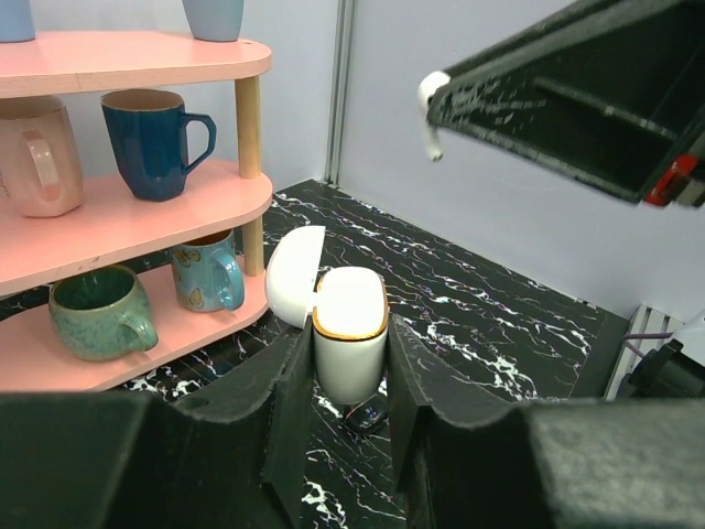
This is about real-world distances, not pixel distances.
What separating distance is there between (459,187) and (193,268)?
569 mm

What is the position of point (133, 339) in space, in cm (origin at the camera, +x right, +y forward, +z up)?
(-25.8, 49.9, -8.4)

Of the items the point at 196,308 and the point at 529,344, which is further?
the point at 529,344

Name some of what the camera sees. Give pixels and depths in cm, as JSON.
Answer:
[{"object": "case", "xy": [350, 343], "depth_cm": 11.8}, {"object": "earbud", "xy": [433, 84], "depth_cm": 15.3}, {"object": "lid", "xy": [295, 277], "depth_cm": 12.1}]

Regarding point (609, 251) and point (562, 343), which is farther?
point (609, 251)

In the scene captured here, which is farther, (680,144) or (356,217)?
(356,217)

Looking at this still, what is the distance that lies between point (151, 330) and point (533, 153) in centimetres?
45.5

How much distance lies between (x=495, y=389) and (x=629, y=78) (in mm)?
510

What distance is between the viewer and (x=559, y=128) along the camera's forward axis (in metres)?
0.149

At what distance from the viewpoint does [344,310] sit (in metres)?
0.125

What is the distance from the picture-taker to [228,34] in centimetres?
49.5

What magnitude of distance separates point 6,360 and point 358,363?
56.5 cm

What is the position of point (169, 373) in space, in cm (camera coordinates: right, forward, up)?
(-23.7, 54.8, -13.4)

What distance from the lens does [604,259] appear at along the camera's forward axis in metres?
0.771

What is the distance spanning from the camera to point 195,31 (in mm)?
488

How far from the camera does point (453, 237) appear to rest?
90.3cm

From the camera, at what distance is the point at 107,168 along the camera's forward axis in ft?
2.138

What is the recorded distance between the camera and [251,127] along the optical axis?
548 mm
